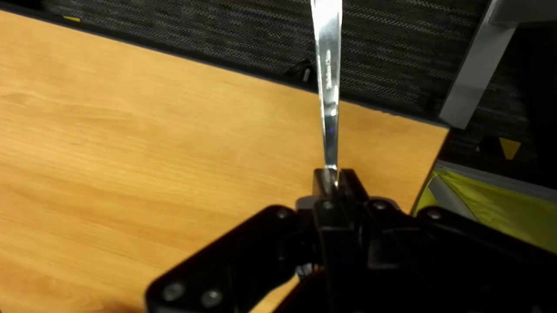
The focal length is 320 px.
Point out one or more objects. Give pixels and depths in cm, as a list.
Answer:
- wooden desk (174, 131): 22.8 cm

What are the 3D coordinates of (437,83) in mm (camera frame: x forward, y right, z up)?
(884, 439, 202)

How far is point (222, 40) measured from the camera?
36.35 inches

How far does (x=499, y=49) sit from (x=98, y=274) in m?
0.909

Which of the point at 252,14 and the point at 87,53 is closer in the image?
the point at 87,53

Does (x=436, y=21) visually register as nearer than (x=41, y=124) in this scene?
No

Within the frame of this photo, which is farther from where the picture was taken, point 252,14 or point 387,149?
point 252,14

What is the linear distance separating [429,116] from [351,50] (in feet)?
2.423

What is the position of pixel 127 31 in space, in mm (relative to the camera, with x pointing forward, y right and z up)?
(951, -450, 374)

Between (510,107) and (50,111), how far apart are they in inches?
40.22

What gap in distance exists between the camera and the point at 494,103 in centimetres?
87.1

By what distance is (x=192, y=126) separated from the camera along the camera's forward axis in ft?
0.736

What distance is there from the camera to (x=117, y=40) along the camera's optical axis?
21.3 cm

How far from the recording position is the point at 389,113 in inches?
8.00

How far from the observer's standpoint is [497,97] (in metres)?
0.863

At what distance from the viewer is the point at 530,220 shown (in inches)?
20.72

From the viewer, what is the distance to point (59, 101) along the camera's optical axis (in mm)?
233

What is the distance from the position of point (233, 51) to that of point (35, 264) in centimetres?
75.6
